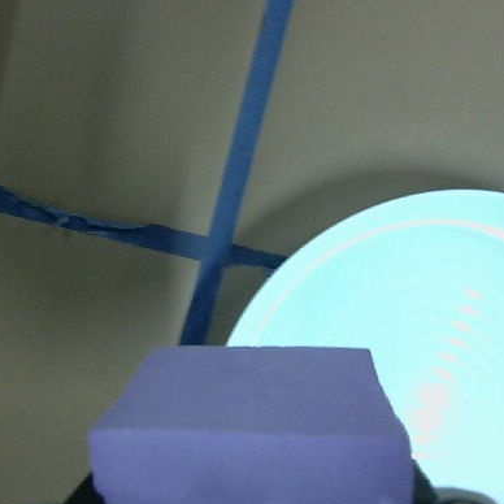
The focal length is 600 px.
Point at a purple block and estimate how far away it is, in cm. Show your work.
Pixel: (252, 453)
Edges: (90, 448), (409, 448)
Size in pixels = 409 - 90 = 319 px
Actual size ~ 6.2 cm
Distance = focal length * actual size / size in pixels = 600 * 6.2 / 319 = 11.7 cm
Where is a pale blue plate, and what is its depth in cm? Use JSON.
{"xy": [448, 381], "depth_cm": 25.9}
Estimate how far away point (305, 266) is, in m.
0.244
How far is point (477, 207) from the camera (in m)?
0.240
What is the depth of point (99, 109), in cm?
23.5
